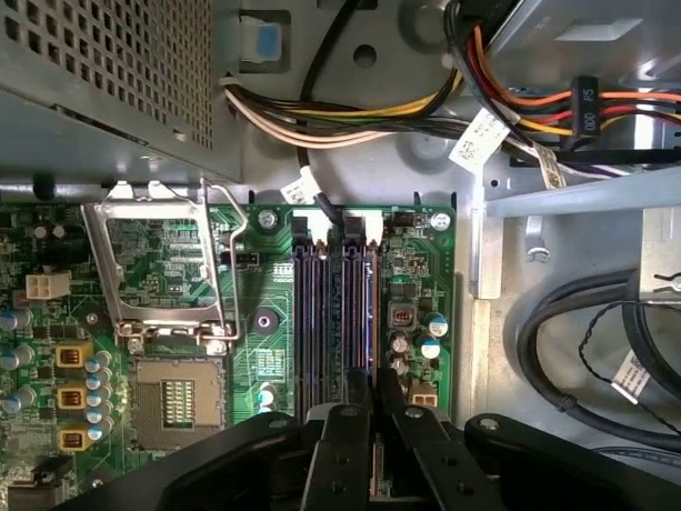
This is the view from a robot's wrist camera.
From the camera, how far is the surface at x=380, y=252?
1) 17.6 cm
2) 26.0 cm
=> 1)
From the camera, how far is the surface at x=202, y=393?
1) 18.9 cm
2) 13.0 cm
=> 1)
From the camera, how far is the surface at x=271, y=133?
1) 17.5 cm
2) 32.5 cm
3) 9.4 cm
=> 1)
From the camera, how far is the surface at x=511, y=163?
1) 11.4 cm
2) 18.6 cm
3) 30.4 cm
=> 2)
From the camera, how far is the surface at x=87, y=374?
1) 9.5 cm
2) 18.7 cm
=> 2)
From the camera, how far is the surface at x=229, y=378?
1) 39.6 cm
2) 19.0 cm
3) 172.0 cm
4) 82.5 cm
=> 2)
